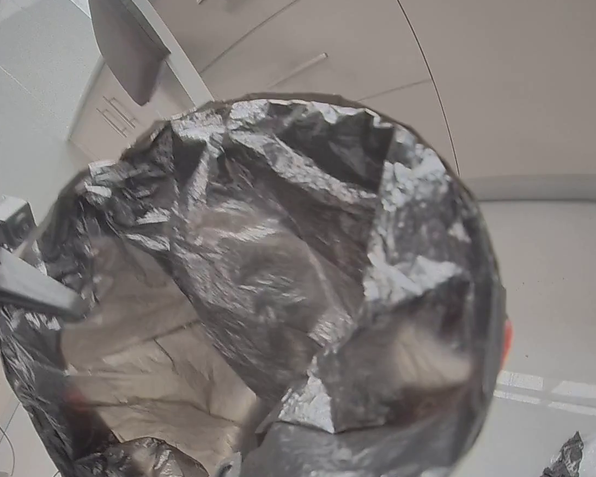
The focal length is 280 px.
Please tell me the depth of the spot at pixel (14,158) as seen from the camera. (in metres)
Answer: 0.798 m
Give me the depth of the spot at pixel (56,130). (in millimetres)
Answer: 941 mm
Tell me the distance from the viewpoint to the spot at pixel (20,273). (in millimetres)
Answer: 108 mm
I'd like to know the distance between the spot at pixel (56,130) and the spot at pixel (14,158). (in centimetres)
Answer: 21.9 cm
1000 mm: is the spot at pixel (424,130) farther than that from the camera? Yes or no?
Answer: no
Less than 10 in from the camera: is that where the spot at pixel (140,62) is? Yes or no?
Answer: no
